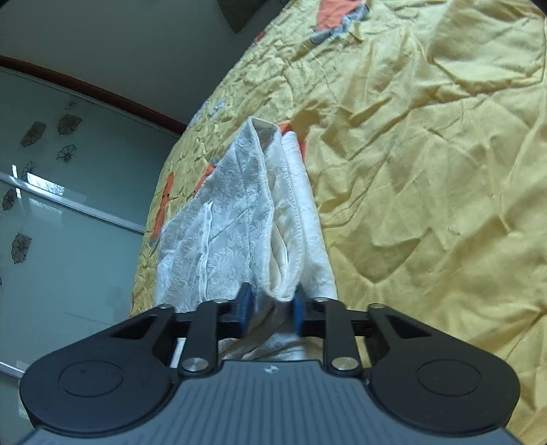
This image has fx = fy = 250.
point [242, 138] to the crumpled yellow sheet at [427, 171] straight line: 155 mm.
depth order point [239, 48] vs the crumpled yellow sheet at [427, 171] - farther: Point [239, 48].
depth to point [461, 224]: 98 mm.
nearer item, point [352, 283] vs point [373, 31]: Point [352, 283].
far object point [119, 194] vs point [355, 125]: Point [119, 194].
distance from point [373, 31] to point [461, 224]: 218 mm.
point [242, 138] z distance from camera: 215 mm.
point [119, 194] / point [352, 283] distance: 1239 mm.
